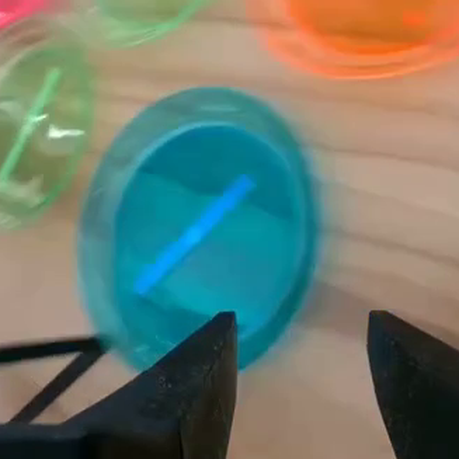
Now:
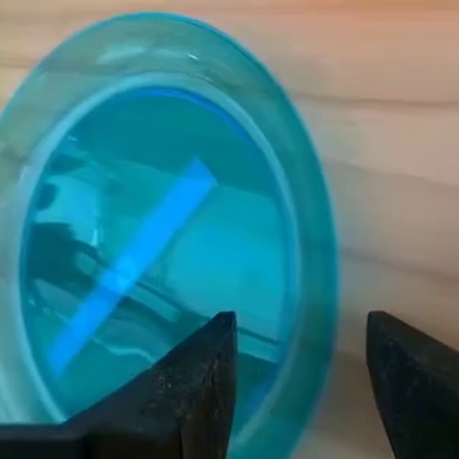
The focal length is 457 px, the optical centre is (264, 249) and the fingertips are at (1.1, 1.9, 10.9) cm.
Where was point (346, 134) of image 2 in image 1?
[344, 168]
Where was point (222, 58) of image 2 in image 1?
[266, 119]
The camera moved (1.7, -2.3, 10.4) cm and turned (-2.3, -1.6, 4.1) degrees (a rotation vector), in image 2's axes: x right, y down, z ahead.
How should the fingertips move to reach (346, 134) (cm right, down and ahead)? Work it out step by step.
In image 1: (344, 168)
Lens distortion: small
With the camera's turn undone = (344, 168) rotated by (2.3, 1.6, -4.1) degrees = (351, 142)
Shift in y = 142 - 134 = 8 px, too small to triangulate
Depth by eye: about 11.8 cm
Right of the camera = (x - centre x) * depth / focal length = (346 - 264) * 11.8 / 457 = 2.1 cm
Down from the camera = (y - centre y) * depth / focal length = (134 - 249) * 11.8 / 457 = -3.0 cm
From the fingertips = (right, down, depth) - fingertips = (2.1, -3.0, 11.8) - (1.1, 1.9, 10.9) = (1.0, -4.9, 0.9) cm
Between the fingers? no
